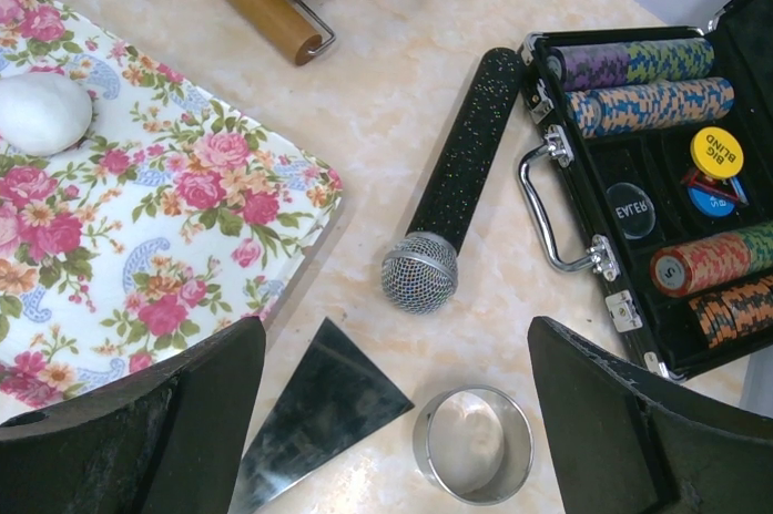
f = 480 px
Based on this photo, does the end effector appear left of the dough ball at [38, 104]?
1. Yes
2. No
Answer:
2. No
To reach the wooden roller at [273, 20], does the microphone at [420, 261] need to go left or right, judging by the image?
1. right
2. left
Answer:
2. left
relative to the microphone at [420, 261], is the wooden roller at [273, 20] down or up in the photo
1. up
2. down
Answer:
1. up
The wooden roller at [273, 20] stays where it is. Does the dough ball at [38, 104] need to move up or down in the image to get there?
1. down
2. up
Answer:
2. up
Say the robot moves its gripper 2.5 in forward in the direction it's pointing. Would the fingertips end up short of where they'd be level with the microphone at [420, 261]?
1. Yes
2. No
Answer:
1. Yes
